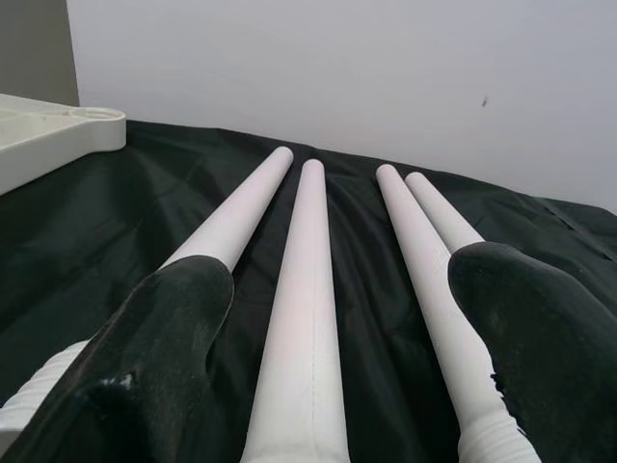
How far is the spot at (331, 41) from where the picture was taken in cm?
Answer:
52.0
Depth to the spot at (336, 377), please. Report lengths in cm.
Answer:
15.8
Estimate the camera's range to the spot at (423, 326). Report lengths in cm.
Answer:
24.3
In this photo, does the spot at (380, 60) lie less than 100 cm from the point the shot was taken from? Return a boolean.
Answer:
True
Estimate the real-world distance between the spot at (423, 326) and the spot at (474, 269). Report lengths in cm.
Answer:
16.7
